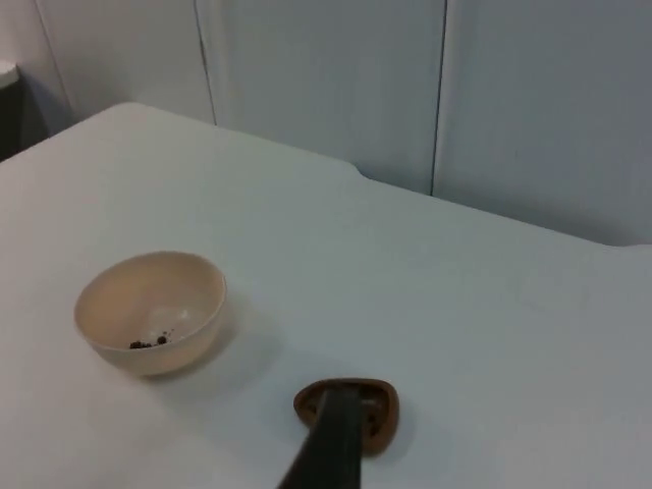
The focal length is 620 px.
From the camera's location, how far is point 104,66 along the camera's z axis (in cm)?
112.0

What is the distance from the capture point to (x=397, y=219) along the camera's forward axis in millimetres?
819

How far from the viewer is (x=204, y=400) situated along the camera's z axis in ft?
1.93

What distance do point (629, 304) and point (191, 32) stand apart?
715 mm

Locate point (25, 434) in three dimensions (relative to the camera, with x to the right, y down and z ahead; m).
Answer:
(-0.269, 0.156, 0.565)

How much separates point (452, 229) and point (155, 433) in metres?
0.44

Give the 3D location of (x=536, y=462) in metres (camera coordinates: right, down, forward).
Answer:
(0.176, 0.167, 0.523)

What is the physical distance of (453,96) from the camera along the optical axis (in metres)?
0.77

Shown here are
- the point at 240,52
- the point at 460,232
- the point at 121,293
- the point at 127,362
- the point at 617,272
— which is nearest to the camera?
the point at 127,362

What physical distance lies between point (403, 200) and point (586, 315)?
0.957ft

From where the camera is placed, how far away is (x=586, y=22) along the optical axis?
63.8cm

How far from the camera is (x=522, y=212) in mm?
816

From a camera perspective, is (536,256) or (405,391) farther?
(536,256)

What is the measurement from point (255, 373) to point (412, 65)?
428 mm

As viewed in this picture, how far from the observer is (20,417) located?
1.904 feet

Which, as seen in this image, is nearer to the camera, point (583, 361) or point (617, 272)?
point (583, 361)

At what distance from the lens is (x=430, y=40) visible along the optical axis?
0.74 metres
